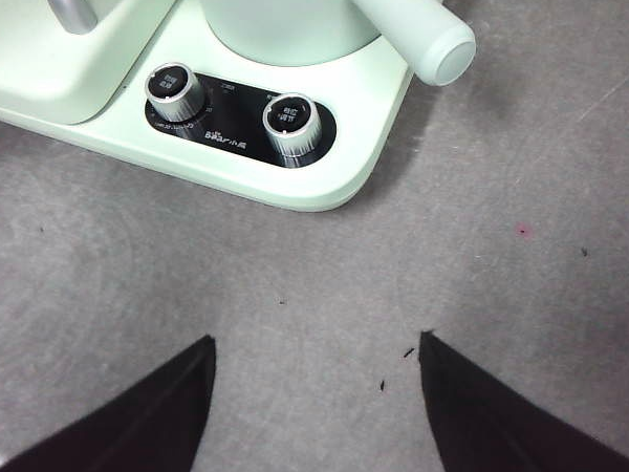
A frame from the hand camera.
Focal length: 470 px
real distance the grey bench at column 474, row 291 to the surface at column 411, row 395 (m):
0.08
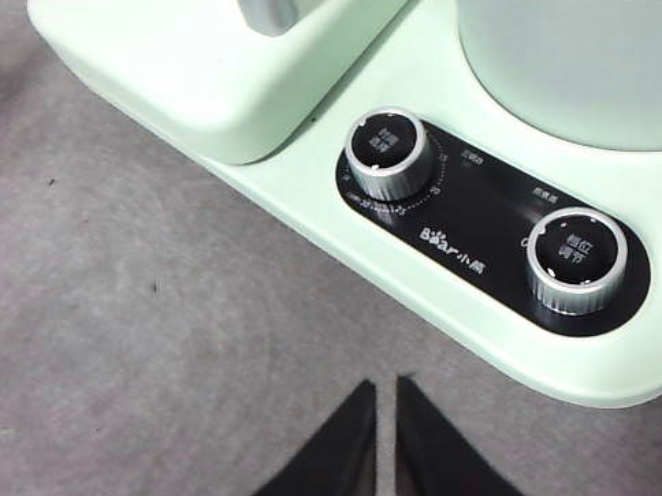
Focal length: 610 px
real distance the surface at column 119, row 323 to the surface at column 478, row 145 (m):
0.21
